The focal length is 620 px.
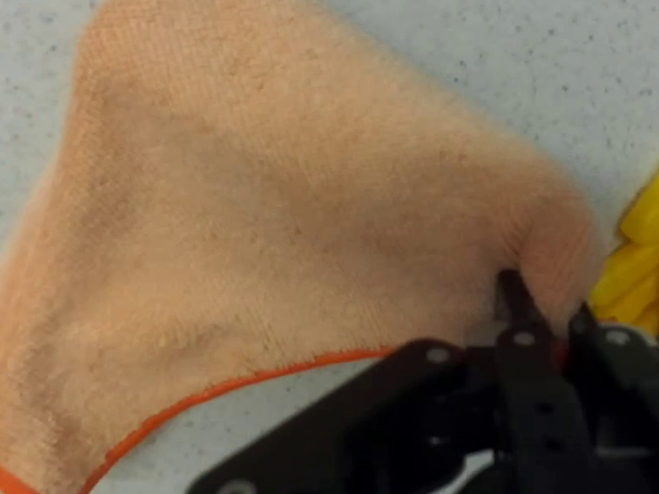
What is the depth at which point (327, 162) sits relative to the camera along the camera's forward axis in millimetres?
186

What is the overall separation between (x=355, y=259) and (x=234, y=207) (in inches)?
1.57

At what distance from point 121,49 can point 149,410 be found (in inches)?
4.35

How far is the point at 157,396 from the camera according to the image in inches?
8.15

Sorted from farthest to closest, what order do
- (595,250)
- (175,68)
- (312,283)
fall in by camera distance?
(312,283), (175,68), (595,250)

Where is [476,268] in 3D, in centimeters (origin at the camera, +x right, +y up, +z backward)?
(4.3, -0.6, -17.7)

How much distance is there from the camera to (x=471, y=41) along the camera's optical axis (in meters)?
0.193

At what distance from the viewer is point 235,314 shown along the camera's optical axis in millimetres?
202

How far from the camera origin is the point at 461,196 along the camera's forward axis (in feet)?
0.573

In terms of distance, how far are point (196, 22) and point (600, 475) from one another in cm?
15.1

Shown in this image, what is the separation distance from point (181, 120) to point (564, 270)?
4.48 inches

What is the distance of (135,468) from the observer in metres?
0.241

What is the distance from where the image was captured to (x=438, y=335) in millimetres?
188

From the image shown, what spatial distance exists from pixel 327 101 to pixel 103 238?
0.253 ft

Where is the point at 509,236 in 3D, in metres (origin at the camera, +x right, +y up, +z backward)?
(0.050, 0.003, -0.168)

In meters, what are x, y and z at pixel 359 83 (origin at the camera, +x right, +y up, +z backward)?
(0.009, 0.048, -0.181)

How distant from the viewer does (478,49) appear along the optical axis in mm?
194

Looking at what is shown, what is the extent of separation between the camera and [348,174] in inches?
7.31

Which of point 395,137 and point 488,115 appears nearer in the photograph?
point 395,137

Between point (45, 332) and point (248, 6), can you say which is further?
point (45, 332)

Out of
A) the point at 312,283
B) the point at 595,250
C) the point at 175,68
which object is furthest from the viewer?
the point at 312,283

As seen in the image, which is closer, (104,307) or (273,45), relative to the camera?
(273,45)
